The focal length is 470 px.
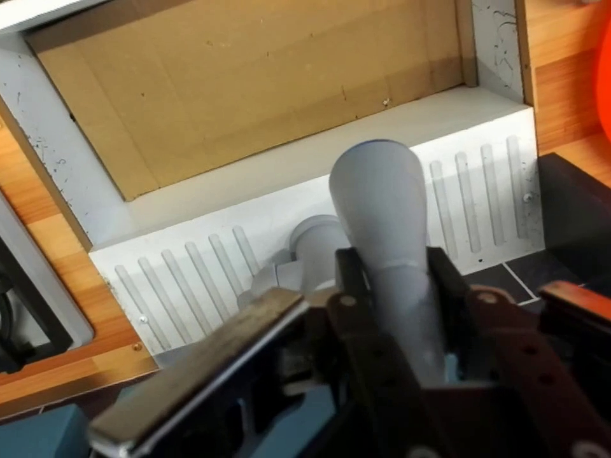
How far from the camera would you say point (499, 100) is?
1.101ft

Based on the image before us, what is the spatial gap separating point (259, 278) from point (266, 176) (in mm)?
95

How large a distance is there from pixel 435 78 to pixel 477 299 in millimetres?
307

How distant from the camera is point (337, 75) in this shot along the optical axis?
0.384m

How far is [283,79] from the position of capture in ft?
1.250

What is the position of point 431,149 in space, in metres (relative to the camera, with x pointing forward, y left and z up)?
(0.314, -0.085, 0.054)

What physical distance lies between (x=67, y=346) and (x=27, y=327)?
3.0 cm

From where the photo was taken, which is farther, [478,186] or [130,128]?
[130,128]

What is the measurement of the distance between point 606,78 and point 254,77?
0.247m

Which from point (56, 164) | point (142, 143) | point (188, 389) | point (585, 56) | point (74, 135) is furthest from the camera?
point (142, 143)

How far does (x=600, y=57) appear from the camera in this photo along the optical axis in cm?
27.2

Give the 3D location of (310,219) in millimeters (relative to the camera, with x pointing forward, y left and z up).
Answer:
(329, -4, 7)

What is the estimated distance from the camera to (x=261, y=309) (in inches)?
4.79

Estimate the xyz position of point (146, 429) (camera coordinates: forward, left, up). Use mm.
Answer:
(81, 27, -35)

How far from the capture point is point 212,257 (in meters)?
0.344

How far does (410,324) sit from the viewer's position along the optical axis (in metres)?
0.138

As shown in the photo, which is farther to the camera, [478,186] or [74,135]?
[74,135]

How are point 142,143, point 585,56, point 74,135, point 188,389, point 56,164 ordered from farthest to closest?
1. point 142,143
2. point 74,135
3. point 56,164
4. point 585,56
5. point 188,389

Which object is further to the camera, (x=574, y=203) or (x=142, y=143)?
(x=142, y=143)

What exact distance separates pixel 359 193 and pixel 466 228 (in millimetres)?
196

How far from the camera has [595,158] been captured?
0.317 m

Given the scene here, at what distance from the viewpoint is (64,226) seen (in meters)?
0.327

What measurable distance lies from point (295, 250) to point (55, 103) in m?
0.215
